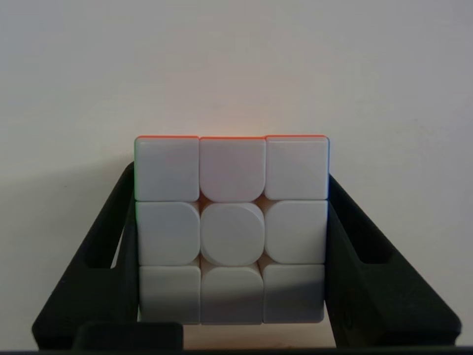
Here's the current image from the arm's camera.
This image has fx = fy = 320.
Operator: How wide is the cube at column 231, row 229 from the gripper's point of view? In mm, please.
Robot: That'd be about 20 millimeters.
